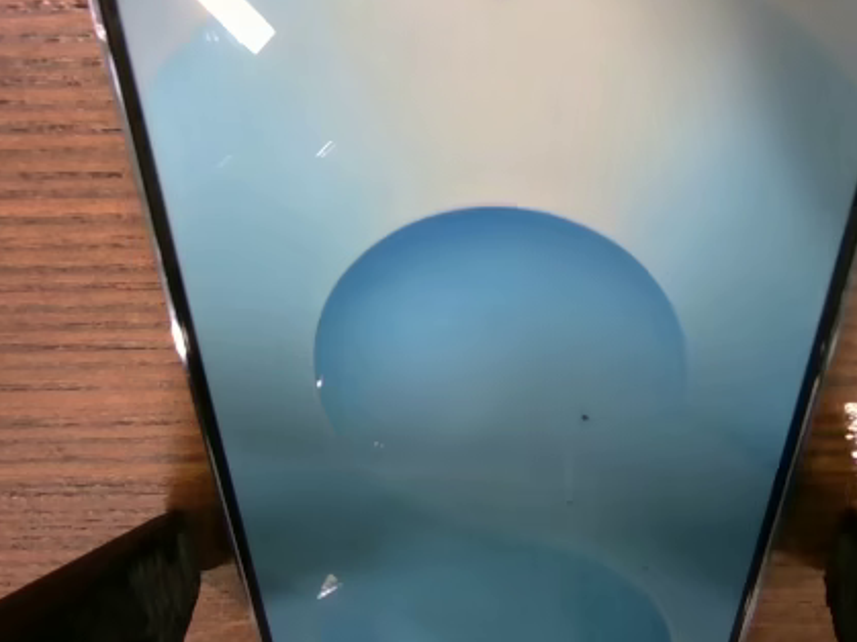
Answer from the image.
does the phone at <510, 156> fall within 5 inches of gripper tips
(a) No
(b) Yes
(b) Yes
